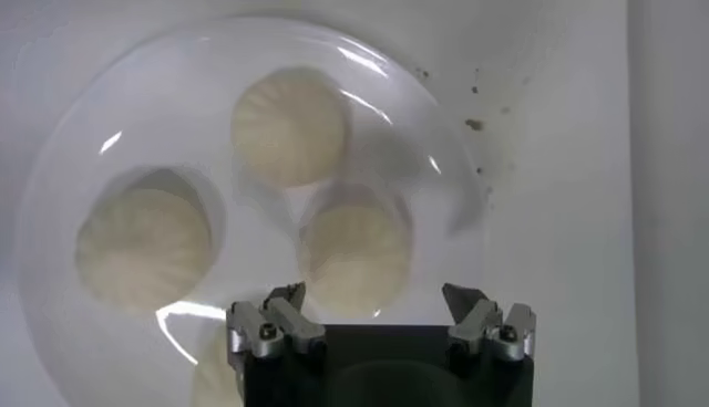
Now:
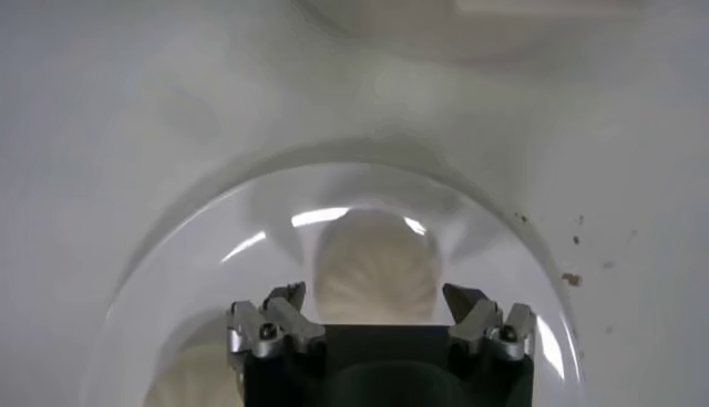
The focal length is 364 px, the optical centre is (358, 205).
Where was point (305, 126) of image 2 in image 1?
[213, 3]
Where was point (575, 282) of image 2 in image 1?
[477, 127]
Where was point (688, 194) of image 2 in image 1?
[569, 43]
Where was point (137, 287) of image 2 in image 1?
[63, 148]
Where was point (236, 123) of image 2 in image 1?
[147, 3]
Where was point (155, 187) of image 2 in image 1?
[74, 66]
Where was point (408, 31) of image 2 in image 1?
out of view
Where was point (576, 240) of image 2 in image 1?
[475, 90]
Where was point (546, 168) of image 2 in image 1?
[441, 28]
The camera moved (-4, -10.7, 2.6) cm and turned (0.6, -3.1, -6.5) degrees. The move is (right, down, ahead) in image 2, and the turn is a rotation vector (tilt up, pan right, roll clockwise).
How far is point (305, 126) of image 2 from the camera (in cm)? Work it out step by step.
Match in image 1: (213, 3)
Lens distortion: small
Without the rotation = (213, 3) rotated by (-0.6, 3.1, 6.5) degrees = (259, -2)
Parallax in y = -2 - 126 = -128 px
Pixels from centre = -2 - 205 = -207 px
Depth = (focal length * move down - pixels from centre * move ahead) / parallax = (364 * (-10.7) - (-207) * 2.6) / (-128) = (-3894.8 - (-538.2)) / (-128) = -3356.6 / (-128) = 26.2 cm
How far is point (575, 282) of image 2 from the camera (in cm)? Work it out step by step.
Match in image 1: (477, 127)
Lens distortion: small
Without the rotation = (477, 127) rotated by (-0.6, 3.1, 6.5) degrees = (507, 145)
Parallax in y = 145 - 282 = -137 px
Pixels from centre = 145 - 205 = -60 px
Depth = (focal length * move down - pixels from centre * move ahead) / parallax = (364 * (-10.7) - (-60) * 2.6) / (-137) = (-3894.8 - (-156)) / (-137) = -3738.8 / (-137) = 27.3 cm
